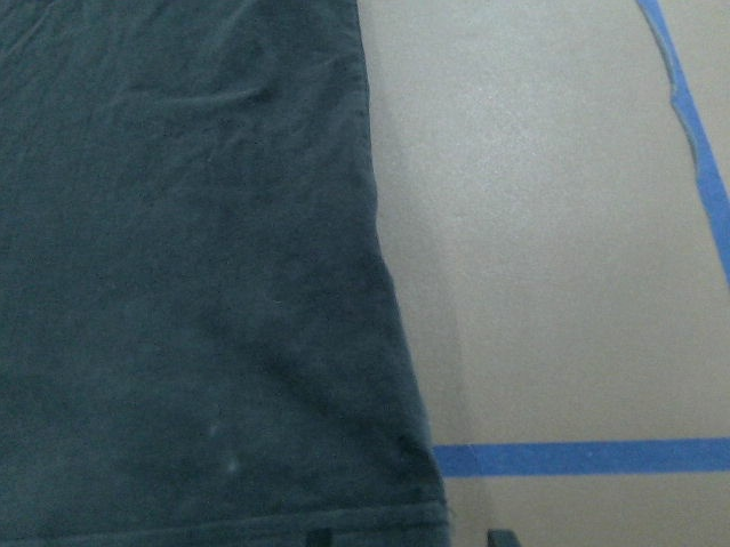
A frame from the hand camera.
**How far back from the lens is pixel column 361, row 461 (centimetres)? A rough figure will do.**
17

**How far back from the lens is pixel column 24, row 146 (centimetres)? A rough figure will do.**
25

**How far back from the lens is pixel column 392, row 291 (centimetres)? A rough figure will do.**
19

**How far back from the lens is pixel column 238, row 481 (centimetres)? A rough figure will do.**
17

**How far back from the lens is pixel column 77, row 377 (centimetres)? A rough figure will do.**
20

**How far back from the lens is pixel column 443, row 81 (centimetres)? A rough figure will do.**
24

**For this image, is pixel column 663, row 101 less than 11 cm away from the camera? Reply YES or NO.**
NO

